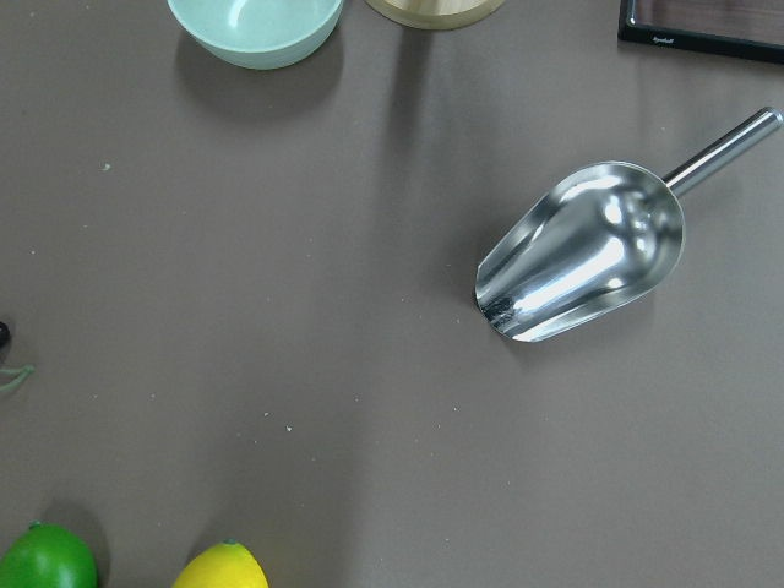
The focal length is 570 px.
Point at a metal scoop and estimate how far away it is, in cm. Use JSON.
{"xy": [600, 239], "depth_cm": 40.1}
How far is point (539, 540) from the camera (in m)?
0.385
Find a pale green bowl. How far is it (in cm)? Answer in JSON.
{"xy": [251, 33], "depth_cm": 45.9}
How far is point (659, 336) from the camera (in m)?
0.411
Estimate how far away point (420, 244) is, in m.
0.426
